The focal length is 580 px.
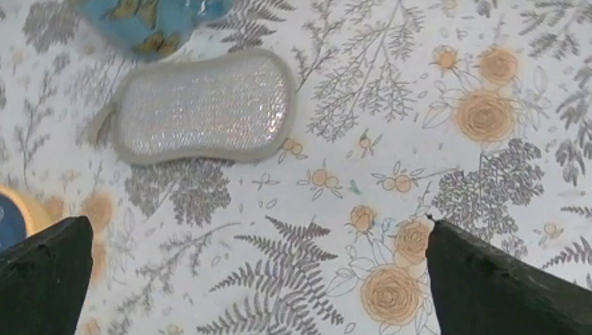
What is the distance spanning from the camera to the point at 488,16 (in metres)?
0.450

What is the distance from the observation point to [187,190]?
45.0 centimetres

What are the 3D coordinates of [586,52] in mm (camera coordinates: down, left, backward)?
(-84, -212, -430)

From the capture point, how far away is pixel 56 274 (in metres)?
0.123

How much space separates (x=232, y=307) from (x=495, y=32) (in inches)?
11.30

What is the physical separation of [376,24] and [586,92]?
16.2cm

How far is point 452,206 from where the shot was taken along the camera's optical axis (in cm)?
41.4

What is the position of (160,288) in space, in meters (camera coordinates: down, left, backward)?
(0.092, 0.103, -0.430)

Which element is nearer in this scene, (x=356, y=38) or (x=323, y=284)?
(x=323, y=284)

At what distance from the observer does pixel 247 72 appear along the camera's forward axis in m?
0.453

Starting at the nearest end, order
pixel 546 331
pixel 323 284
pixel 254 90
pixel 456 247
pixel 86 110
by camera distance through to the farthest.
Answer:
pixel 546 331
pixel 456 247
pixel 323 284
pixel 254 90
pixel 86 110

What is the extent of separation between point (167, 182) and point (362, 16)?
207 millimetres

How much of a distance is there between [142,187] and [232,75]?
11.6cm

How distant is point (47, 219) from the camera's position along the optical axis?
1.482 feet

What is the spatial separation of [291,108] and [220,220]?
0.101 meters

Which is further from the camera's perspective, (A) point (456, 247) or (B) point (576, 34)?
(B) point (576, 34)

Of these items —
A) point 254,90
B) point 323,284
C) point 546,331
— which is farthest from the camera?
point 254,90

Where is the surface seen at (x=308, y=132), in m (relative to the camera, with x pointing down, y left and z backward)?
(-0.027, -0.009, -0.447)

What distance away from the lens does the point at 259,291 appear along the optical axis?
41.8 centimetres

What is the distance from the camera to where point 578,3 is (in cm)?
44.1

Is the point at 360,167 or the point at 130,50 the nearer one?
the point at 360,167

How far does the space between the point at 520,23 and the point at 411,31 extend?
0.081 metres

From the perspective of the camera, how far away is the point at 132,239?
17.54 inches
